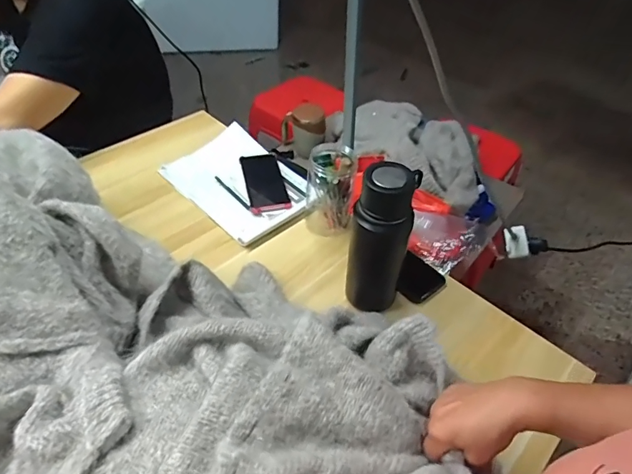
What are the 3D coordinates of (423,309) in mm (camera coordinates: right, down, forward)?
(174, 116, 692)

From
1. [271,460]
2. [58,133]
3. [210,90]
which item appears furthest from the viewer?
[210,90]

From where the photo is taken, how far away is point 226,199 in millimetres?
873

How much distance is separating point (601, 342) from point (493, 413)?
52.23 inches

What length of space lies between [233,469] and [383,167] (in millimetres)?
375

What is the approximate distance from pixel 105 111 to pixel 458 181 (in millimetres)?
792

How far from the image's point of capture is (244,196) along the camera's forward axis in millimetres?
857

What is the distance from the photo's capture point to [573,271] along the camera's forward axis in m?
1.611

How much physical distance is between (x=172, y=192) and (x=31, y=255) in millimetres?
388

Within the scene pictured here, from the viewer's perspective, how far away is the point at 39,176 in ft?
1.980

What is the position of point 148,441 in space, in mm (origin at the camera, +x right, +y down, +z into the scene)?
(-141, 174, 380)

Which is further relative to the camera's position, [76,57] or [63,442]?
[76,57]

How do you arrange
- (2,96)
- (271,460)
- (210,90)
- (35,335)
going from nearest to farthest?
(271,460)
(35,335)
(2,96)
(210,90)

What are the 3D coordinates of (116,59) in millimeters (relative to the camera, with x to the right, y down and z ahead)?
(-439, -393, 998)

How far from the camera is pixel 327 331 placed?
445 mm

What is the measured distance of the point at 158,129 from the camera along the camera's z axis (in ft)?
3.487

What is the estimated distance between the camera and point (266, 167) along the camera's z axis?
905 mm

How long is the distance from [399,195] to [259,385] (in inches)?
11.06

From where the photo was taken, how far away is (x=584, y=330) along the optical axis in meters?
1.476

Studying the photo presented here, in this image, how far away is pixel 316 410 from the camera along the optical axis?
399mm

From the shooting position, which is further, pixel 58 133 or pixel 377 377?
pixel 58 133

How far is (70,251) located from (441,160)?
783 millimetres

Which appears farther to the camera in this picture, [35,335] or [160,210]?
[160,210]
